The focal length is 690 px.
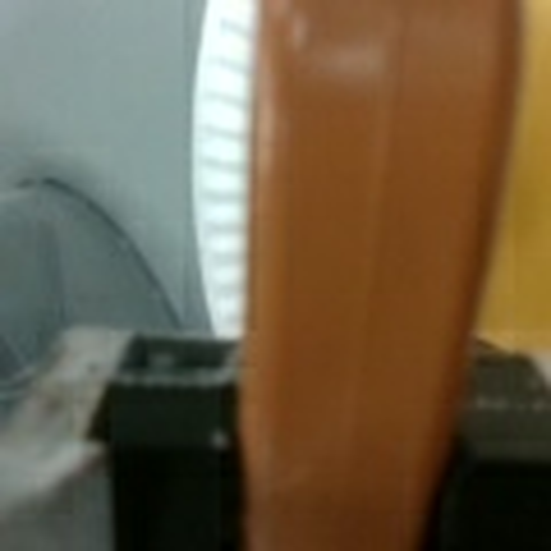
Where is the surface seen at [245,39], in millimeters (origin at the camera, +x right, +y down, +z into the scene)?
(-13, -65, 177)

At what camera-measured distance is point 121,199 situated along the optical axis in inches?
10.52

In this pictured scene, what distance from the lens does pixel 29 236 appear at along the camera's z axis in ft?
0.980

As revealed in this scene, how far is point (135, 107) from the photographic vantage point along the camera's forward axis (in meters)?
0.247

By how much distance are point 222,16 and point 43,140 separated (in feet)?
0.488

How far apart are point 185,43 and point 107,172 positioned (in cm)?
7.0

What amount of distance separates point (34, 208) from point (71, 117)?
0.045m

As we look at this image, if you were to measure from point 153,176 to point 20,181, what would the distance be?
105 millimetres

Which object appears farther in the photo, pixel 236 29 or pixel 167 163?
pixel 167 163

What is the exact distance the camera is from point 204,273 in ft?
0.667

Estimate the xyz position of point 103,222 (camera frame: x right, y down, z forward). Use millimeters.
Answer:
(-78, -30, 279)

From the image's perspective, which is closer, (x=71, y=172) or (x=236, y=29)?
(x=236, y=29)

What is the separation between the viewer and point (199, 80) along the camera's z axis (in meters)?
0.188

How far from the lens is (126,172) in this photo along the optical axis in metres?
0.260

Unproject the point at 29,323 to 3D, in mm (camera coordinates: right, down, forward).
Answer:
(-112, 11, 292)

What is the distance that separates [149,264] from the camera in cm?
26.3

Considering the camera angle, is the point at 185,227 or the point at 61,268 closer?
the point at 185,227

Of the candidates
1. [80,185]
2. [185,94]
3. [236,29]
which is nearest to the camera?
[236,29]

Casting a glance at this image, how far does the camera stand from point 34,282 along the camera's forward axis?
0.974 feet

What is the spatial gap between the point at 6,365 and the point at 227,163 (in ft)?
0.500

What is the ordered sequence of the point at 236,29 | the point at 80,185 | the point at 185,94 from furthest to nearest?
1. the point at 80,185
2. the point at 185,94
3. the point at 236,29

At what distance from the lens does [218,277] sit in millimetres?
201

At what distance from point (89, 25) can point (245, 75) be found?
10.5 cm
